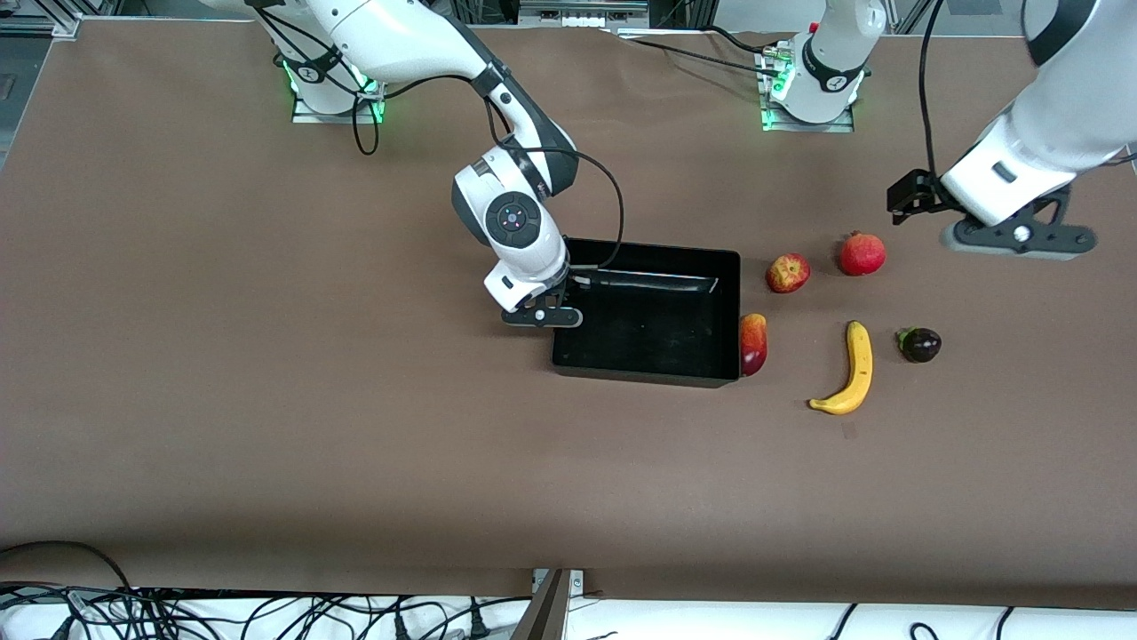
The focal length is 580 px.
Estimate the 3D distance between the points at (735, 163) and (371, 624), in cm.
109.7
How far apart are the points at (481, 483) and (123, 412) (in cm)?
66.8
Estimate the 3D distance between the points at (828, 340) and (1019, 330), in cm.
36.8
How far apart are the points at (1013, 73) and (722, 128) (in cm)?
68.1
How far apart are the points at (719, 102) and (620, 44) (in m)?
0.256
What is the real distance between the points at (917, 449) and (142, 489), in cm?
136.8
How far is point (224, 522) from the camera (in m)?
0.995
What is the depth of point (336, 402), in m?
1.062
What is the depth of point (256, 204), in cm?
119.0
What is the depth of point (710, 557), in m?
0.976
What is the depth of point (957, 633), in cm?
94.8
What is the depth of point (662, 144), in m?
1.237
